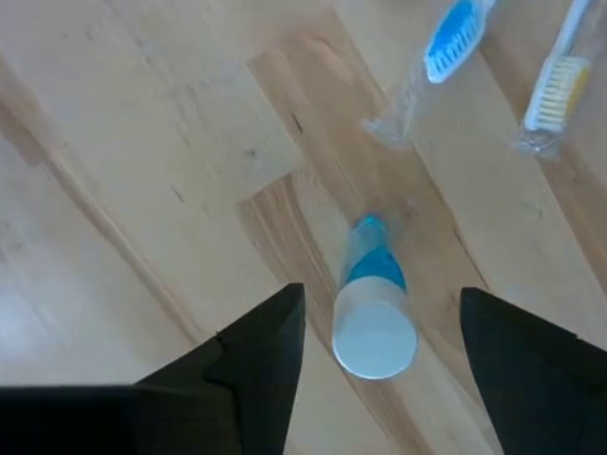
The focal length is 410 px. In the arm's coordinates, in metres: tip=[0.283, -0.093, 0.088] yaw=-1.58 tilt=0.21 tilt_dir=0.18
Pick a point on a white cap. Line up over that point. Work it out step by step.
White cap: at (372, 314)
Spot straight below the gripper: (384, 303)
Offset right in the picture ≈ -0.003 m
Offset up in the picture ≈ -0.001 m
Picture right, in the arm's axes = (cos(yaw), sin(yaw)) = (cos(-1.58), sin(-1.58)) = (-0.009, -1.000)
Picture up, in the arm's axes = (-sin(yaw), cos(yaw)) = (1.000, -0.009)
Move = offset right * picture right + offset up * picture up = -0.003 * (-0.009, -1.000) + (-0.001) * (1.000, -0.009) = (-0.001, 0.003) m
Target = tip + move = (0.283, -0.093) + (-0.001, 0.003) = (0.282, -0.090) m
Distance to move = sqrt((-0.001)^2 + 0.003^2) = 0.003 m
Lined up before the move (within 0.02 m)? 0.003 < 0.02, so yes
